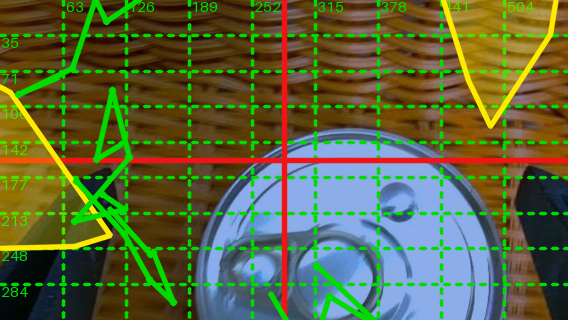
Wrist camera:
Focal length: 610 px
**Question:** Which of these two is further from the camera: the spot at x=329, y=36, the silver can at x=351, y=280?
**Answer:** the spot at x=329, y=36

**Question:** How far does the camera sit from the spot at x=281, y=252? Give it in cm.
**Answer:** 13.8 cm

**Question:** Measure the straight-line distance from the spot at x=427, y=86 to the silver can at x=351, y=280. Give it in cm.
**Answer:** 6.8 cm

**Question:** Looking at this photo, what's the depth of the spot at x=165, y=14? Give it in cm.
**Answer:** 16.7 cm

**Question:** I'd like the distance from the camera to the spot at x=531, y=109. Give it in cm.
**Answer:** 18.4 cm

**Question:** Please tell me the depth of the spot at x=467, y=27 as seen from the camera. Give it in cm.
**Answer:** 16.0 cm

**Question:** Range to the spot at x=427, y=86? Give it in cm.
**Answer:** 17.8 cm

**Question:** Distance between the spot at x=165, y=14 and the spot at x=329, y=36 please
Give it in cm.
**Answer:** 4.4 cm

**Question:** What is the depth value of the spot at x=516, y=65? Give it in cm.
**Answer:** 16.8 cm

